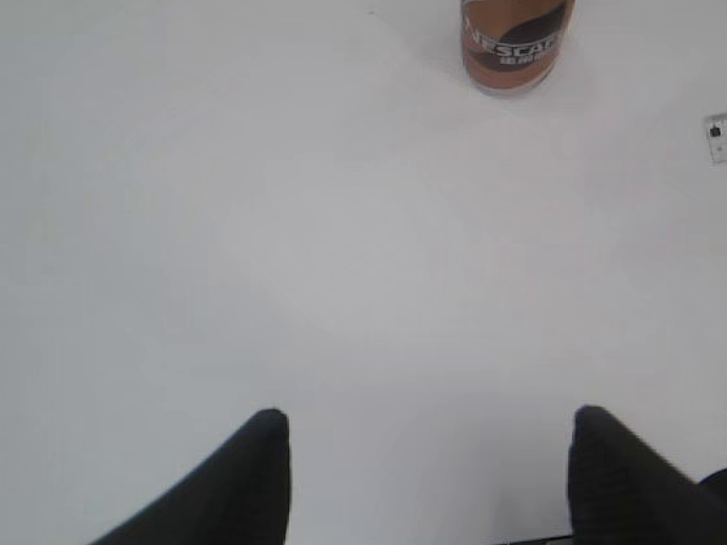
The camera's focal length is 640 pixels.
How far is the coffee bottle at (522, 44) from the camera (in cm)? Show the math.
Real span ≈ 5.1 cm
Edge pixels: (463, 44), (559, 44)
Span in the image = 559 − 463 = 96 px
Depth = focal length × real span ÷ span in the image = 640 × 5.1 ÷ 96 = 34.0 cm
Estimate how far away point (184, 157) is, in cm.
40.5
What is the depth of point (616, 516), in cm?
9.5
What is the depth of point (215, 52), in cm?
41.1
